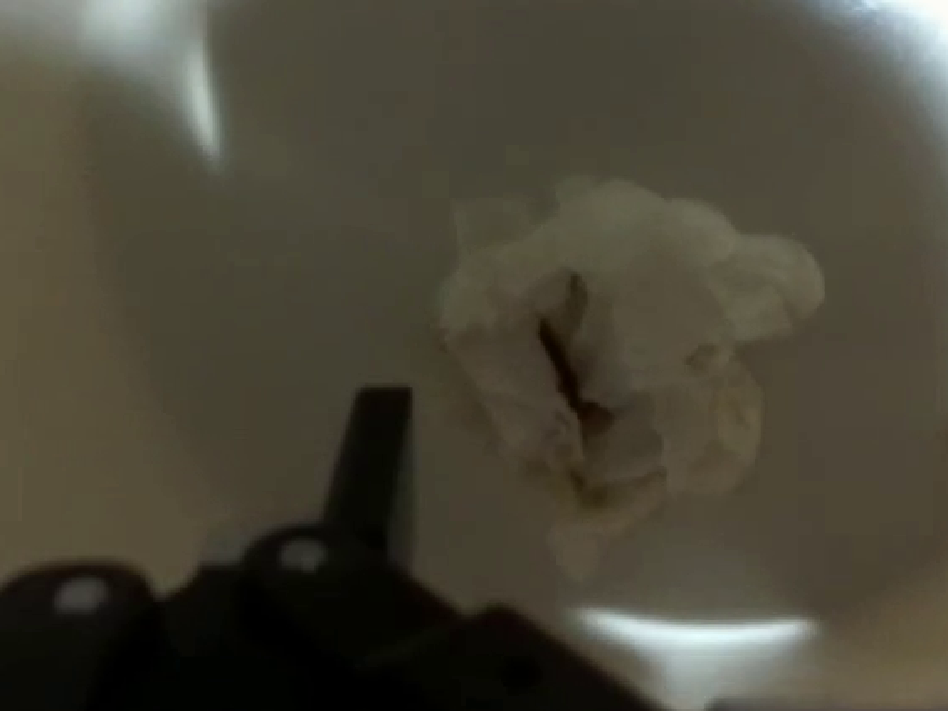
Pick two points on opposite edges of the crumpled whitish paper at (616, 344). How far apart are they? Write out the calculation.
Real span ≈ 5.3 cm
Opposite edges: (484, 417), (800, 245)
Span in the image = sqrt((800 - 484)^2 + (417 - 245)^2) = 360 px
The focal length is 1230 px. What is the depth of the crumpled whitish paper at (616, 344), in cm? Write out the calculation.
Depth = focal length * real span / span in the image = 1230 * 5.3 / 360 = 18.1 cm
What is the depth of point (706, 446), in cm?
17.8
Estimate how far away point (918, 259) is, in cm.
21.2
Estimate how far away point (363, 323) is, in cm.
21.2
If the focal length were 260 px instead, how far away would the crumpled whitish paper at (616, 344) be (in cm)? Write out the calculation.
Depth = focal length * real span / span in the image = 260 * 5.3 / 360 = 3.8 cm
